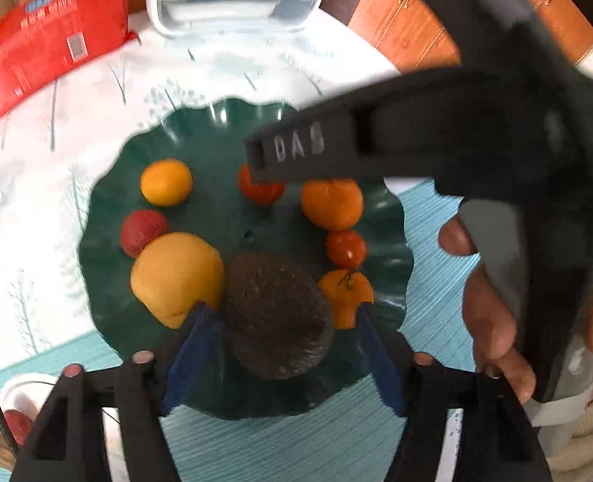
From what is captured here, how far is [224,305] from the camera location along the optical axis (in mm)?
123

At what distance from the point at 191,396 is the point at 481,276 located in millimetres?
152

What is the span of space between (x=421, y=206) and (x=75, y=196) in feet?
1.08

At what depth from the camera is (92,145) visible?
0.17 m

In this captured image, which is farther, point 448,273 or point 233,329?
point 448,273

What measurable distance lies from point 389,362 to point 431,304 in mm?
173

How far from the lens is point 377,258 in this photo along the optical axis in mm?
193

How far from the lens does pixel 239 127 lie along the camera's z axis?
0.20 m

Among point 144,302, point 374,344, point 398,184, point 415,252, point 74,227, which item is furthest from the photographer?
point 398,184

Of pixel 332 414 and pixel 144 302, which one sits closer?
pixel 144 302

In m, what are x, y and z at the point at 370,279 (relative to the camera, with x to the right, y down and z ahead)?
(0.055, 0.028, 0.187)

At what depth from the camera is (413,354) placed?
2.96 inches

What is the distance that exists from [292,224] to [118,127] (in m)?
0.19

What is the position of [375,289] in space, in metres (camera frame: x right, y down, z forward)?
(0.058, 0.035, 0.183)

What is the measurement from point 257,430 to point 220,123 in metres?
0.24

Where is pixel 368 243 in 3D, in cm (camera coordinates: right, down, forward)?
(5.6, 0.2, 19.8)

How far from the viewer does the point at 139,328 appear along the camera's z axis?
129mm

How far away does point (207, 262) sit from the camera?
0.12 metres

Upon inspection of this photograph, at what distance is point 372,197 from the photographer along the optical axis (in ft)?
0.68

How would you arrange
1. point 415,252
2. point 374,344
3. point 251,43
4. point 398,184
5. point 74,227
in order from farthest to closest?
point 251,43 > point 398,184 > point 415,252 > point 74,227 > point 374,344

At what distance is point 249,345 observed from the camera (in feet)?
0.37

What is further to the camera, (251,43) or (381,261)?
(251,43)

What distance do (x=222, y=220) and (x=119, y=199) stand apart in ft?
0.26
